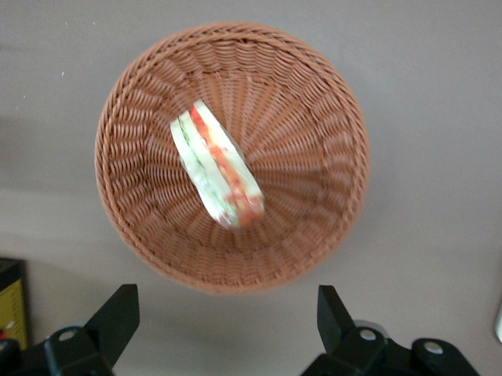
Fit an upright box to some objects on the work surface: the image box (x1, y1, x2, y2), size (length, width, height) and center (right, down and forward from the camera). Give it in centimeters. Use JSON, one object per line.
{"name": "white object", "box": [170, 100, 264, 228], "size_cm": [12.0, 5.1, 13.3], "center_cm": [-3.5, -3.0, 31.1]}

